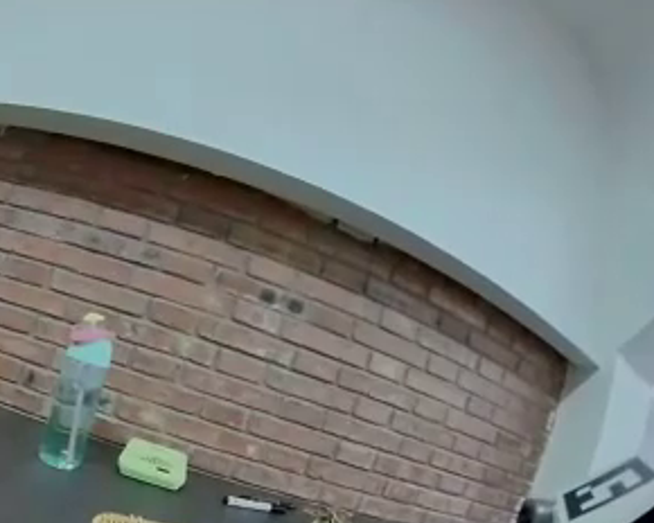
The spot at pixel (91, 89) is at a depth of 64.5 cm.
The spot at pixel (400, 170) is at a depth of 88.8 cm.
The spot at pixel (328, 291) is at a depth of 88.3 cm.
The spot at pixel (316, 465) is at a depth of 76.3 cm.
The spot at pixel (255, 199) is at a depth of 86.6 cm.
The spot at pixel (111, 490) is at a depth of 37.2 cm.
